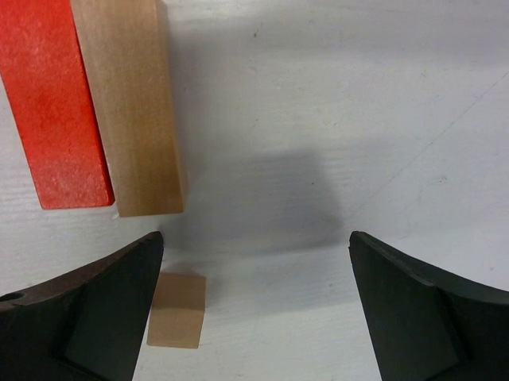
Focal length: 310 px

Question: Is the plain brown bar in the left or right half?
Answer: left

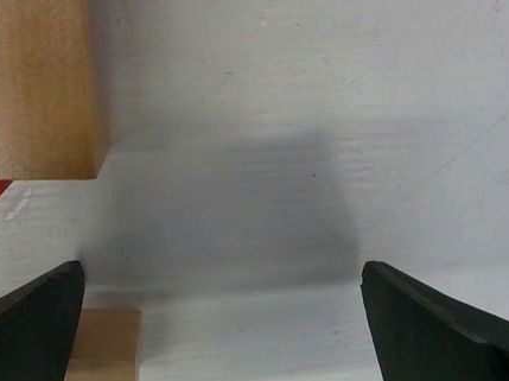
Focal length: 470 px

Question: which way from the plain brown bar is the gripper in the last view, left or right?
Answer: right

